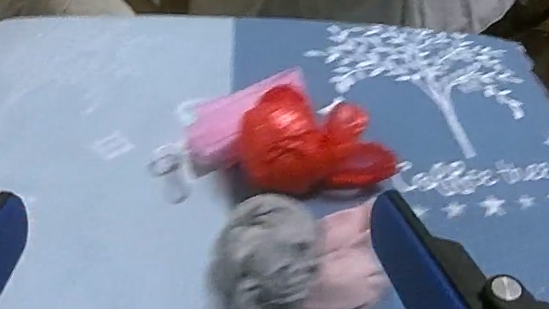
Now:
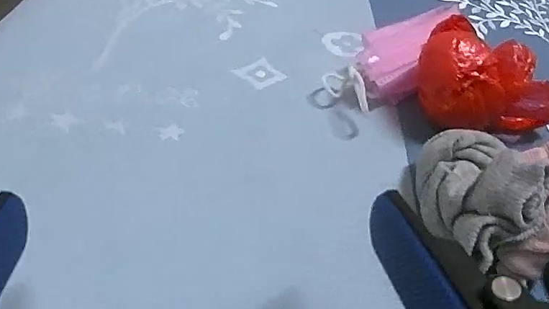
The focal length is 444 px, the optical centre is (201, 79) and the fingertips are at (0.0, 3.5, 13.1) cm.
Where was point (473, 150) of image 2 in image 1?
[267, 216]
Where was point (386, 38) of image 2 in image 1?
[217, 110]
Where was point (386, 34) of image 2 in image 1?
[218, 106]
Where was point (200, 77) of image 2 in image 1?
[60, 152]
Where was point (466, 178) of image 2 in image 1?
[250, 244]
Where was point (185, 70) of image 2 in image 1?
[51, 145]
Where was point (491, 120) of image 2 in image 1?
[318, 180]
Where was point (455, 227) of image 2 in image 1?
[236, 287]
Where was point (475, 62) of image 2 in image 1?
[289, 131]
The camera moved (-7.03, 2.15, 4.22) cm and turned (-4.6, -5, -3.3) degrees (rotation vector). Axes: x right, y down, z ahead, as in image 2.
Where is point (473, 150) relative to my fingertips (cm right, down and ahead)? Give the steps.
Same point in image 1: (267, 216)
Lens distortion: too large to triangulate
Depth by eye ~ 16.5 cm
Right of the camera ~ 11.8 cm
Down from the camera ~ 3.1 cm
From the fingertips = (right, down, depth) - fingertips = (11.8, 3.1, 16.5) - (0.0, 3.5, 13.1) = (11.8, -0.4, 3.4) cm
Between the fingers? no
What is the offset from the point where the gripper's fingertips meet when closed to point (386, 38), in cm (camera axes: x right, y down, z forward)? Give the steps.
Same point in image 1: (217, 110)
Lens distortion: too large to triangulate
Depth by eye ~ 22.9 cm
Right of the camera ~ 10.2 cm
Down from the camera ~ -2.3 cm
From the fingertips = (right, down, depth) - fingertips = (10.2, -2.3, 22.9) - (0.0, 3.5, 13.1) = (10.2, -5.8, 9.8) cm
Between the fingers? no
